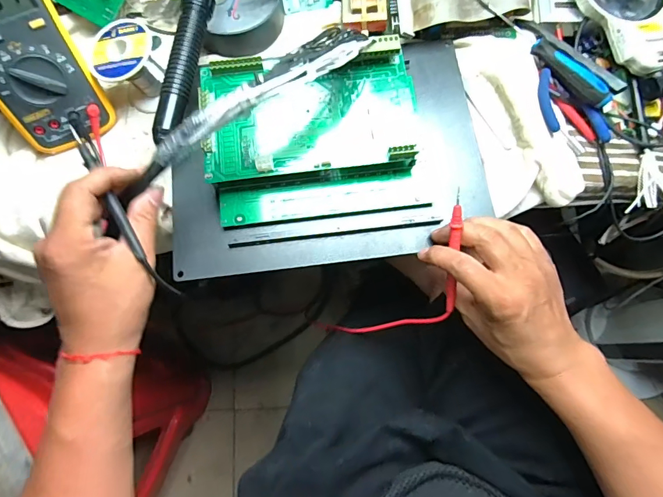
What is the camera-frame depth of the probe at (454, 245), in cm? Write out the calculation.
Edges: (459, 187), (448, 310)
Physical span parallel to the image plane ≈ 10.9 cm
Apparent span = √((459 − 448)² + (310 − 187)²) = 123 px
Focal length ≈ 410 px
Depth = focal length × physical span ÷ apparent span = 410 × 10.9 ÷ 123 = 36.3 cm
